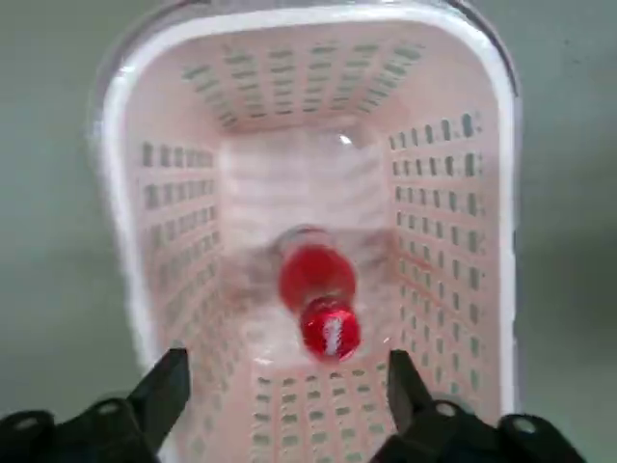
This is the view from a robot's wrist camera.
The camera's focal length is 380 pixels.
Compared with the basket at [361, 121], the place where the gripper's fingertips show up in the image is lower.
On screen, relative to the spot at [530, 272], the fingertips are lower.
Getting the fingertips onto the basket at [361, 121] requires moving 5.1 cm right, 13.1 cm up and 19.9 cm forward.
